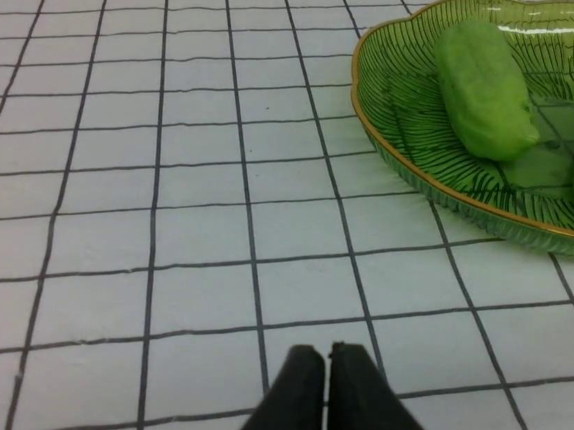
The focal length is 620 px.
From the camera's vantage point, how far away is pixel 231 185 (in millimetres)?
339

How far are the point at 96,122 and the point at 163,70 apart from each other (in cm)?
6.8

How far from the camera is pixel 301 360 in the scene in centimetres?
10.9

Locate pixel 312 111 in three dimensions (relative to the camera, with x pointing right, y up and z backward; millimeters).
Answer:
(16, 65, -395)

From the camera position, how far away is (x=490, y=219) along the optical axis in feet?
0.923

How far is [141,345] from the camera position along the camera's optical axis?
26.2 centimetres

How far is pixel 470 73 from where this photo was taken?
341 mm

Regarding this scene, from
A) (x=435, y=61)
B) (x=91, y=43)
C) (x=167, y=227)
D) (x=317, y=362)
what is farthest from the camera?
(x=91, y=43)

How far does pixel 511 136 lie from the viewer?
0.322 m

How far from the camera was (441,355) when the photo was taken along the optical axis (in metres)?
0.263

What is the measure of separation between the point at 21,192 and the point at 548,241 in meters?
0.260

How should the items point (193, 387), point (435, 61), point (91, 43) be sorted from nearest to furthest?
point (193, 387)
point (435, 61)
point (91, 43)

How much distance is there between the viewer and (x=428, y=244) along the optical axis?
311 mm

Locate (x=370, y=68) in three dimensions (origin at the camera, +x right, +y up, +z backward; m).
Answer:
(0.051, 0.089, -0.384)

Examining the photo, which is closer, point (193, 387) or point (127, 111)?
point (193, 387)

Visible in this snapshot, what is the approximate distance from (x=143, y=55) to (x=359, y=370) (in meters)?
0.377

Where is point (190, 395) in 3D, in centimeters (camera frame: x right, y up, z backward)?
(-3.8, -7.1, -24.6)

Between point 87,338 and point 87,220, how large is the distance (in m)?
0.073

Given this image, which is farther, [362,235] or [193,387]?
[362,235]

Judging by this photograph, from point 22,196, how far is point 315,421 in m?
0.280

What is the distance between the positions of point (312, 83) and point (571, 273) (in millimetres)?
206

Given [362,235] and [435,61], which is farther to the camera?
[435,61]

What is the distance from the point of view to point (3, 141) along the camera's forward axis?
1.182ft
